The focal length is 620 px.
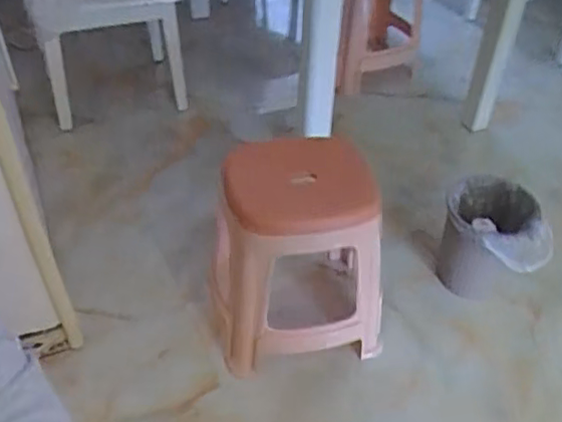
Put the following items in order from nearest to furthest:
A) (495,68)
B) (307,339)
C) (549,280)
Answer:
(307,339)
(549,280)
(495,68)

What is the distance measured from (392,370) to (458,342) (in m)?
0.194

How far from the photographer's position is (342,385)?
143.0 cm

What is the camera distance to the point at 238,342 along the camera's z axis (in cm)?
144.1

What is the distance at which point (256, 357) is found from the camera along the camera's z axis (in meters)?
1.439

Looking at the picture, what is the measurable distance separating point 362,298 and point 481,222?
433 millimetres

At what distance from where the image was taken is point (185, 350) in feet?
4.979

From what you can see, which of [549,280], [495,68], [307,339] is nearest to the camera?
[307,339]

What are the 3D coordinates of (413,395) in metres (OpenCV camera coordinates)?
(0.313, 0.434, 1.429)

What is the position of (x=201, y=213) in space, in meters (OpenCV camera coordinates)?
(-0.233, 0.008, 1.815)

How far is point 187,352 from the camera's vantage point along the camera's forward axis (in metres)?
1.517

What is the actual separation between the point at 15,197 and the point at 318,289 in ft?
3.264

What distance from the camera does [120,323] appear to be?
1.591m

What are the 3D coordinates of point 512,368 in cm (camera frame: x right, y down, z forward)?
(56.6, 38.4, 147.5)

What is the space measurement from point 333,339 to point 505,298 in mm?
487

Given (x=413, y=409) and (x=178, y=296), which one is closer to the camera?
(x=413, y=409)

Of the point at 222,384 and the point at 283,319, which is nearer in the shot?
the point at 222,384

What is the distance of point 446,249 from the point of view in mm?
1588

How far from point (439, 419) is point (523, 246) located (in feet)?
1.521

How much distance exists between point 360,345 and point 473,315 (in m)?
0.326

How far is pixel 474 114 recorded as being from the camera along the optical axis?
216.3 cm

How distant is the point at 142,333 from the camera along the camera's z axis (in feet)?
5.203
